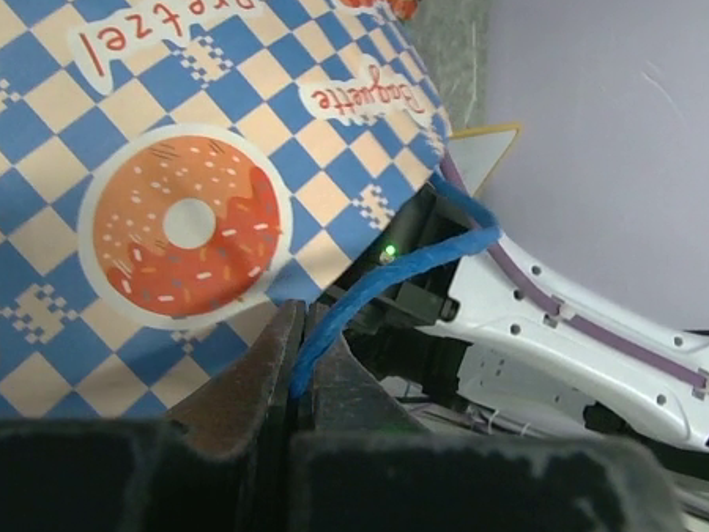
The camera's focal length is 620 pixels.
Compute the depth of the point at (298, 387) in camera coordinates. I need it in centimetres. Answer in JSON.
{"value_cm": 9.6}

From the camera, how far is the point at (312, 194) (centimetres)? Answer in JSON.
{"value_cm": 18.4}

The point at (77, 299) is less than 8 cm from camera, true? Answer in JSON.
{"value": false}

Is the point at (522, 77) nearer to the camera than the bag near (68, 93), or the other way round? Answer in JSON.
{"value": "bag near (68, 93)"}

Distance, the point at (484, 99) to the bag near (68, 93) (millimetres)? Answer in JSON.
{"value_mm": 750}

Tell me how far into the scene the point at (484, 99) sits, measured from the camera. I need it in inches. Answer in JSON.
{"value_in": 33.1}

